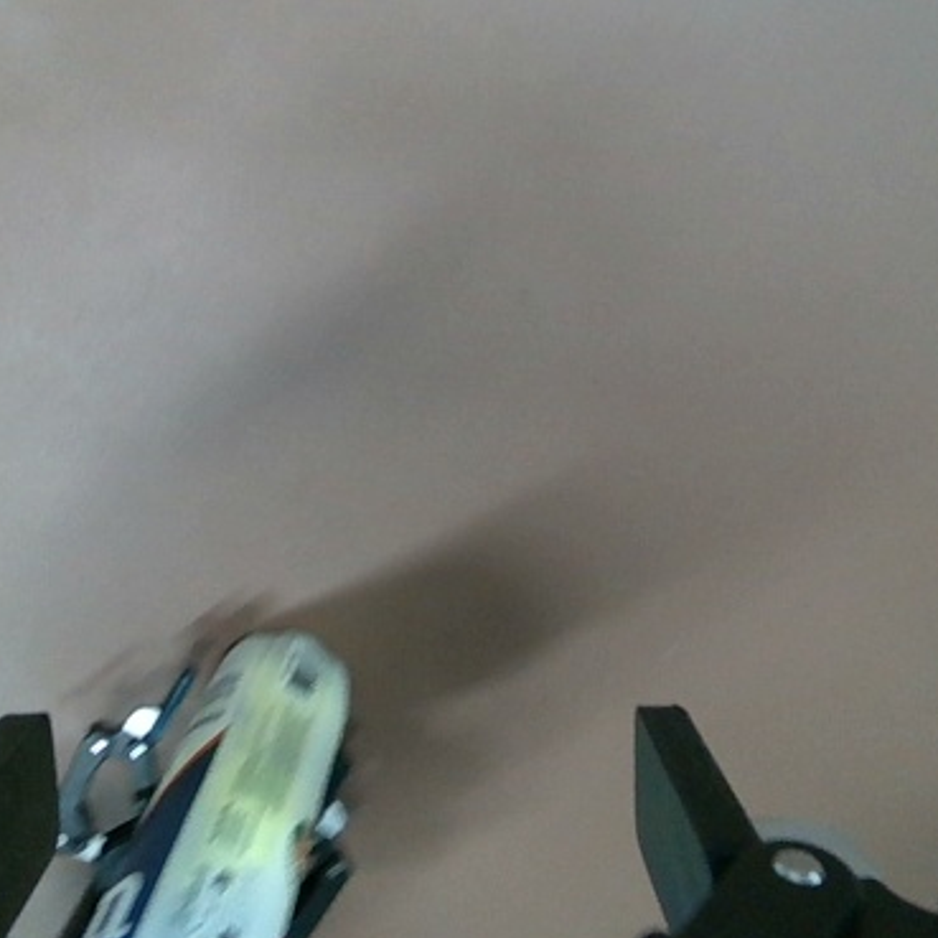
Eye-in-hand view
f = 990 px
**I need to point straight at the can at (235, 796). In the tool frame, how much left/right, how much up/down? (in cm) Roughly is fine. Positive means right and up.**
(-6, -14)

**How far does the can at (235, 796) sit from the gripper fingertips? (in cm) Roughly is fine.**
27

